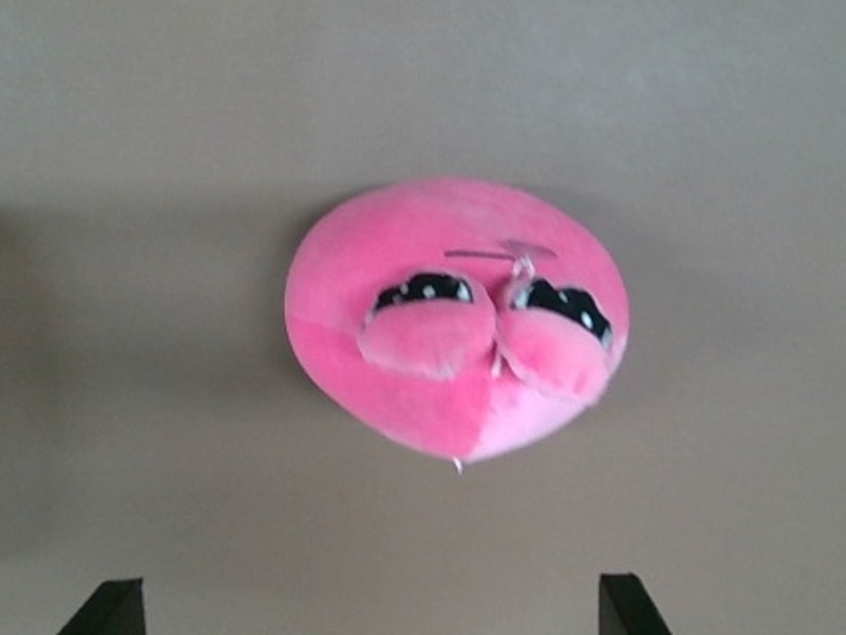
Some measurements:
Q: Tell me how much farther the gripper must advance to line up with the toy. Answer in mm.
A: It's 157mm.
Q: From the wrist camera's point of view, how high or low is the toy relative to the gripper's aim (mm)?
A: Just 40mm up.
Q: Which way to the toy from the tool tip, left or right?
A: Right, as far as I can tell.
